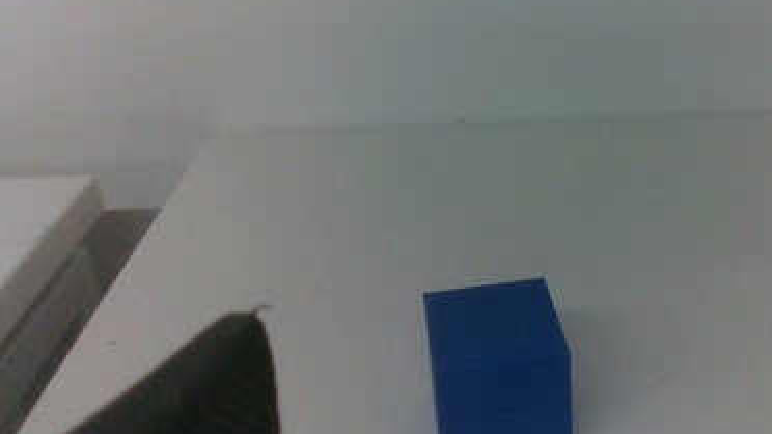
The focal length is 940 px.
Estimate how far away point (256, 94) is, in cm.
62.3
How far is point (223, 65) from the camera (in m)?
0.61
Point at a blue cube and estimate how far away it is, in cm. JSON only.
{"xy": [492, 324], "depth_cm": 34.6}
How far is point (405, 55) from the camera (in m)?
0.61
